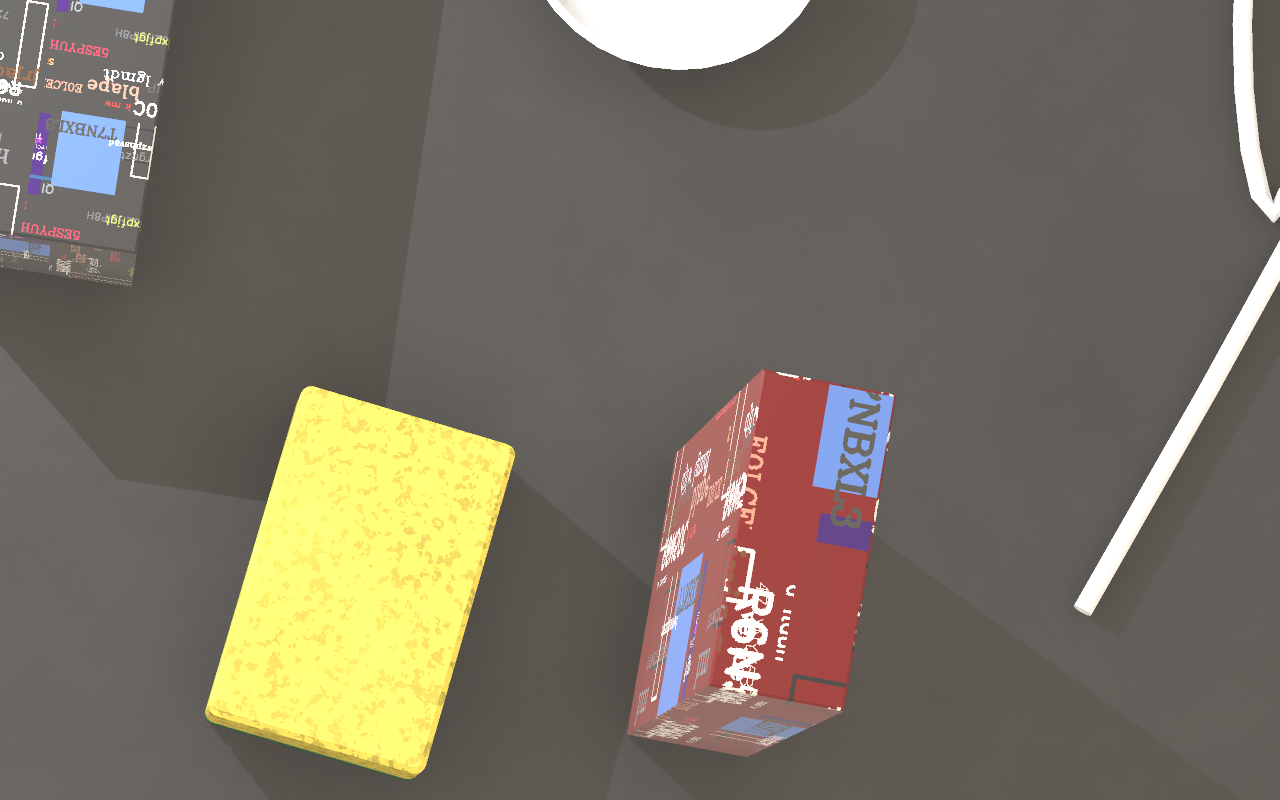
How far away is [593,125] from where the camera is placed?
5.407 feet

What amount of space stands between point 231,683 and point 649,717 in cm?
13.4

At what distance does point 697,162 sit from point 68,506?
0.789 ft

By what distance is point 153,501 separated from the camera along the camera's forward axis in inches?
63.43

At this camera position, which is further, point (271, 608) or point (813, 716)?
point (271, 608)

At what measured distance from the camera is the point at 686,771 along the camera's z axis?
1.62 metres

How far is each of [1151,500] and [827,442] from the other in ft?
0.77

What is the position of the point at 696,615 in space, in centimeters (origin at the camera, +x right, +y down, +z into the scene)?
(1.7, 6.6, 149.3)

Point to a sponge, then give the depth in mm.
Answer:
[360, 584], 1580 mm

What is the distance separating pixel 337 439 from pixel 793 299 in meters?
0.17

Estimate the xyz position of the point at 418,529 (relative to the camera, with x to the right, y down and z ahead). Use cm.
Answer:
(-7.2, 4.2, 158.5)

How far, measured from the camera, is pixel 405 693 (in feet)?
5.17

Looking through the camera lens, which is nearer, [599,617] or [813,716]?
[813,716]

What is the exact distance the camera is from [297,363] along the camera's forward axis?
1.62 meters

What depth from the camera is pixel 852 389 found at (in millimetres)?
1450

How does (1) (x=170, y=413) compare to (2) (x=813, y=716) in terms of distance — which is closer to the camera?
(2) (x=813, y=716)

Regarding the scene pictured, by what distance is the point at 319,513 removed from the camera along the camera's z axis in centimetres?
158.1

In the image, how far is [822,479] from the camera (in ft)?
4.74
